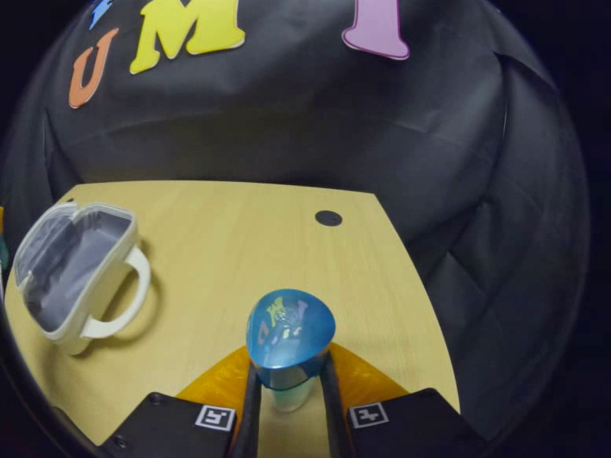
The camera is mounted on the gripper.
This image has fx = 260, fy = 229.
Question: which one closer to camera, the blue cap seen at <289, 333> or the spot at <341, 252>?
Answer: blue cap seen at <289, 333>

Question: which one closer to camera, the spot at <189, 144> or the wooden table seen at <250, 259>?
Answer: wooden table seen at <250, 259>

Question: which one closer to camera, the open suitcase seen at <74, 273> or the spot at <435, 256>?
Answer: open suitcase seen at <74, 273>

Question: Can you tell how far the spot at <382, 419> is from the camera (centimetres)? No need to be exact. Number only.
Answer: 6

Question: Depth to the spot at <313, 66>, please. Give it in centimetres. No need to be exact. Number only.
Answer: 48

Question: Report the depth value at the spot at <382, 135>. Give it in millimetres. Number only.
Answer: 597

